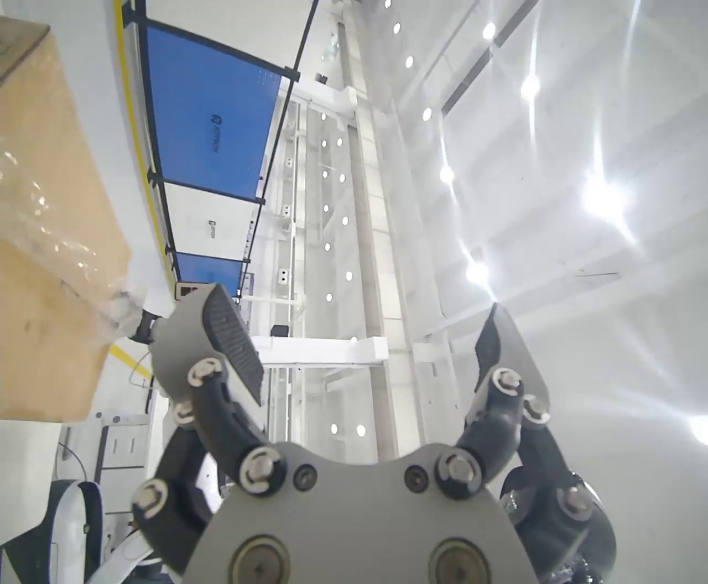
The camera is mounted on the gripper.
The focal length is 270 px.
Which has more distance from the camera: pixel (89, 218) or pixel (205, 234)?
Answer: pixel (205, 234)
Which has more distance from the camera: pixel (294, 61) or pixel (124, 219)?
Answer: pixel (124, 219)
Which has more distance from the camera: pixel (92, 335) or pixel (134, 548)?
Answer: pixel (134, 548)
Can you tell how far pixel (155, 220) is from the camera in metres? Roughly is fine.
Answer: 2.9
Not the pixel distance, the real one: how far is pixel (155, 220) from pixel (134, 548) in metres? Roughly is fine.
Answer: 3.0
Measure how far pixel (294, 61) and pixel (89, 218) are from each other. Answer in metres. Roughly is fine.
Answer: 2.2
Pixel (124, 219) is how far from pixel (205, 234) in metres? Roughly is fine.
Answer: 1.2
